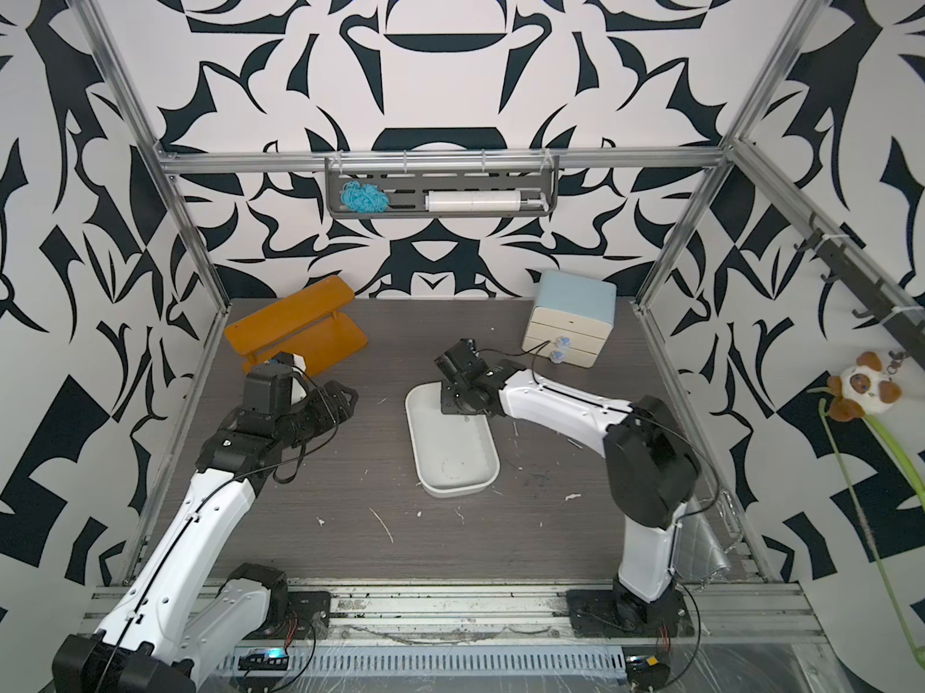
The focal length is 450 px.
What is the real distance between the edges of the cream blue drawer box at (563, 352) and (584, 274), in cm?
19.5
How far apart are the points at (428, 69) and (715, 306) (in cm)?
79.0
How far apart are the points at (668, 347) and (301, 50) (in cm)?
109.7
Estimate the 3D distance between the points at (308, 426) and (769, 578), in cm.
89.7
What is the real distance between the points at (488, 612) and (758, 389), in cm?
66.7
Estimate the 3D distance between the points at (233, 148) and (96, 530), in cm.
78.3
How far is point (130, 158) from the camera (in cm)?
87.8
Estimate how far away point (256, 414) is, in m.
0.578
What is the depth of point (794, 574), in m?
0.789
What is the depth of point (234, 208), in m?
1.046
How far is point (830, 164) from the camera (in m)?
0.717
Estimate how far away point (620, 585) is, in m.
0.662
